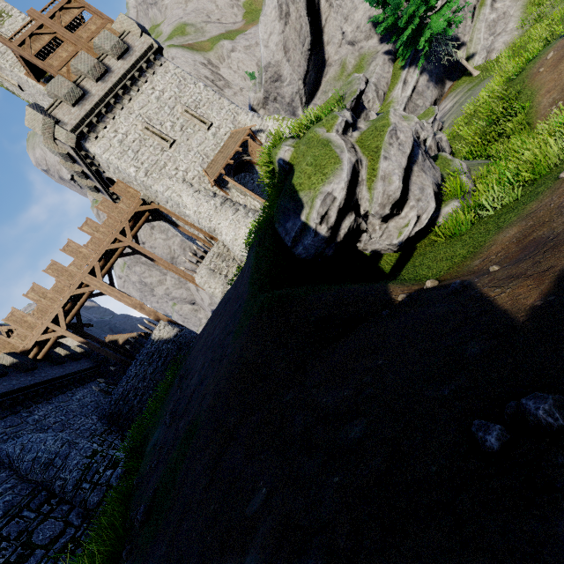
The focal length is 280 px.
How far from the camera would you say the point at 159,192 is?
21156 millimetres

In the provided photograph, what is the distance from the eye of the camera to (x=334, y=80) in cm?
2909

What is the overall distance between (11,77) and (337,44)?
2976 centimetres

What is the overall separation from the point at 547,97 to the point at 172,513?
19179 millimetres

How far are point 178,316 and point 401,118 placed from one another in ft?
236

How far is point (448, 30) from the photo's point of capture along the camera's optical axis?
20312mm

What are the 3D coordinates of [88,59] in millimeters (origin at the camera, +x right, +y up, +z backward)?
(-13751, 15818, -20047)

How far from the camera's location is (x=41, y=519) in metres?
10.2

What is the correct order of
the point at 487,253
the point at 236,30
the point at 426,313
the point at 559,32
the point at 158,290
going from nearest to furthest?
the point at 426,313 < the point at 487,253 < the point at 559,32 < the point at 236,30 < the point at 158,290

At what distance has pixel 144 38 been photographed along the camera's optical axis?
21.9m

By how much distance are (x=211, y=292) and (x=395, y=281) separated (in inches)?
696

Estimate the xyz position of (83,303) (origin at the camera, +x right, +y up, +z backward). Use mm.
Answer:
(-16527, -1796, -23453)

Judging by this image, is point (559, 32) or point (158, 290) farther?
point (158, 290)

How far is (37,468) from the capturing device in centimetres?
1171

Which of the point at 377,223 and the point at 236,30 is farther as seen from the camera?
the point at 236,30

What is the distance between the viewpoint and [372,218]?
855 cm

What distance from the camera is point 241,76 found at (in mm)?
45156

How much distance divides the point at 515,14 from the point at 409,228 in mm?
30058

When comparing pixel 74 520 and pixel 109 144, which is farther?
pixel 109 144

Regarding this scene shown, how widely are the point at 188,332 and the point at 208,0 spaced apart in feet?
208

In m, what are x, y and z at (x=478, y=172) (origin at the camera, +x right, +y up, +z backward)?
(7.06, 3.95, -10.16)

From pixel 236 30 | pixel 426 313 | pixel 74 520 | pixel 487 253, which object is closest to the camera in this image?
pixel 426 313

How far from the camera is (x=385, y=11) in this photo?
20734 mm
